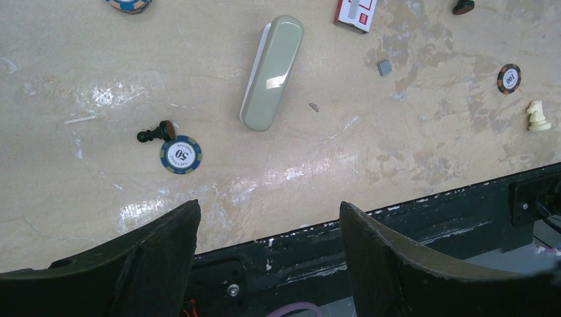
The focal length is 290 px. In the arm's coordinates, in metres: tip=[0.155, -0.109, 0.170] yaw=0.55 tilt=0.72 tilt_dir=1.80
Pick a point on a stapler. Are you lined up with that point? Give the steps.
Stapler: at (272, 71)
Spot straight below the gripper: (234, 158)
Offset right in the image ≈ 0.029 m
Offset up in the image ≈ 0.084 m
Image right, in the arm's axes = (cos(yaw), sin(yaw)) = (cos(0.55), sin(0.55)) = (0.853, 0.523)
Image up, in the arm's axes = (-sin(yaw), cos(yaw)) = (-0.523, 0.853)
Move = offset right * image right + offset up * image up = 0.029 * (0.853, 0.523) + 0.084 * (-0.523, 0.853) = (-0.019, 0.087) m
Target = tip + move = (0.155, -0.109) + (-0.019, 0.087) = (0.136, -0.022) m
Distance to move = sqrt((-0.019)^2 + 0.087^2) = 0.089 m
Lined up (within 0.02 m)? 0.089 >= 0.02, so no
